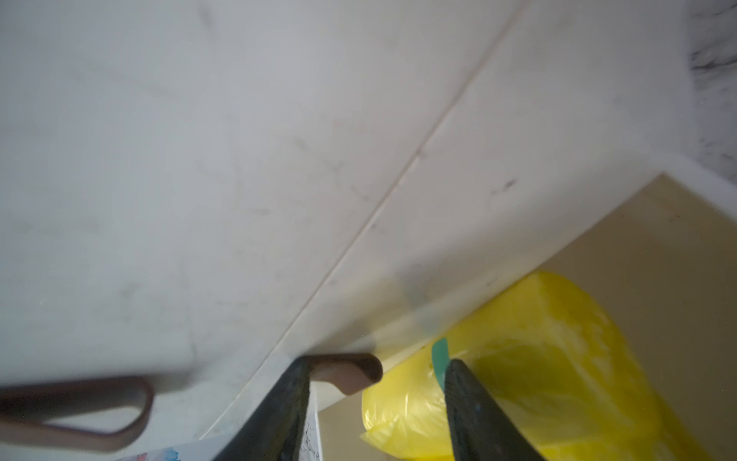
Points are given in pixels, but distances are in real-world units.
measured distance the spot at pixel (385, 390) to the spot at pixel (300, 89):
6 inches
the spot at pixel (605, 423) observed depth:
3 inches
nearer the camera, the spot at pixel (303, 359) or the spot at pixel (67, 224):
the spot at pixel (67, 224)
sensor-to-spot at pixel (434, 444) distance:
5 inches
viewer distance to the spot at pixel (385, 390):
6 inches
